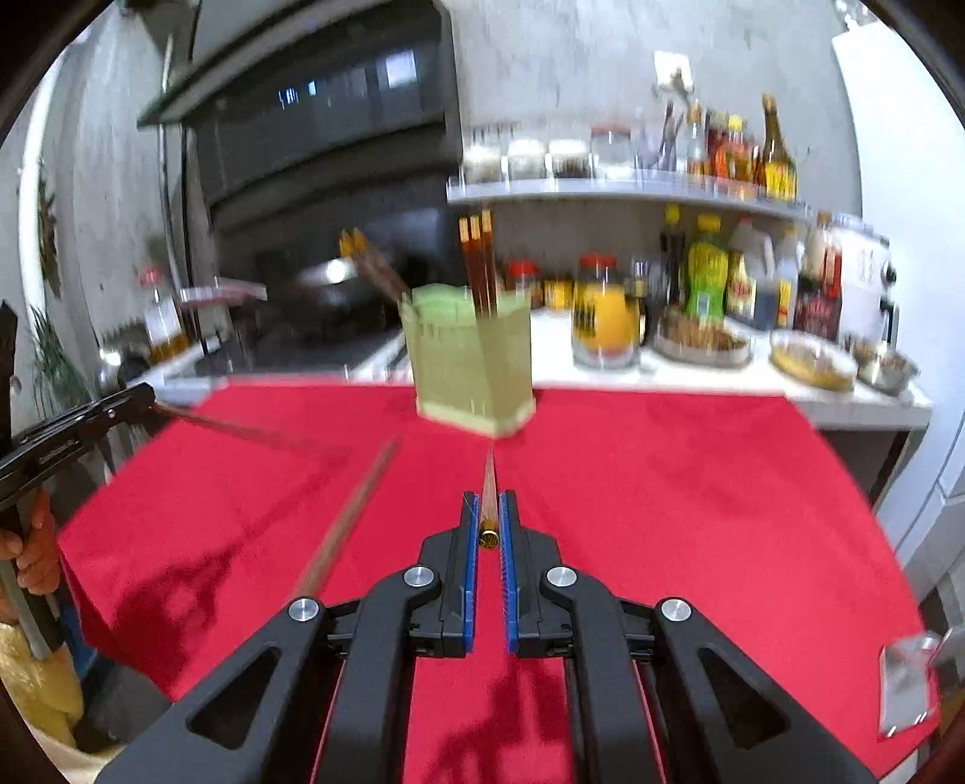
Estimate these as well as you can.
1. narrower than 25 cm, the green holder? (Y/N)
Y
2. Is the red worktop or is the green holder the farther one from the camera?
the green holder
